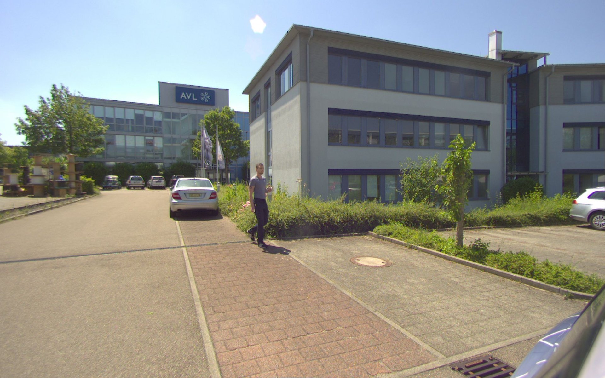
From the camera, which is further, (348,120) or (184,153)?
(184,153)

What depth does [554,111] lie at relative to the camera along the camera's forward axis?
21969mm

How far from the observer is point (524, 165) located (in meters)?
23.3

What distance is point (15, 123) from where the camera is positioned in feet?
99.7

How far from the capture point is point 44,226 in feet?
30.6

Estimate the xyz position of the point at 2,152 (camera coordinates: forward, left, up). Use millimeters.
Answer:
(36129, 34127, 3629)

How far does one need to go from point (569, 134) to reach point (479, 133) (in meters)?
7.22

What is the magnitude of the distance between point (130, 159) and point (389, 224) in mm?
43628

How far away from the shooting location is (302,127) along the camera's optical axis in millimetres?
16403

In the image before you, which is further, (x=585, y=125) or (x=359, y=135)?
(x=585, y=125)

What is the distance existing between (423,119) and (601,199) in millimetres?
9962

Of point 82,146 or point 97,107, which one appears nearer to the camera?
point 82,146

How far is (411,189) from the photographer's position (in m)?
12.4

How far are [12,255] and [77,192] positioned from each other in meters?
19.8

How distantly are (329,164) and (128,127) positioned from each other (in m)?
37.8

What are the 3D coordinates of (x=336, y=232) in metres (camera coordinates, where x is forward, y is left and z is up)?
(8.13, -0.98, -1.19)

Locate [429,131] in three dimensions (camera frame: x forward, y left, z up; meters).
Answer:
(19.56, -8.21, 3.24)

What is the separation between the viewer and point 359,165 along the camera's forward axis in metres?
17.6

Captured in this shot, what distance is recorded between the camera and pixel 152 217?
11185 millimetres

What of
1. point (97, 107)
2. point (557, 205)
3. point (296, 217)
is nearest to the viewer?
point (296, 217)

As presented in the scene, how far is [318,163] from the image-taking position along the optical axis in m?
16.7

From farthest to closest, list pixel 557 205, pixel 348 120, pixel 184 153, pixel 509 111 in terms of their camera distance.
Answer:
pixel 184 153
pixel 509 111
pixel 348 120
pixel 557 205

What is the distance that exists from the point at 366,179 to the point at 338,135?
2897 millimetres
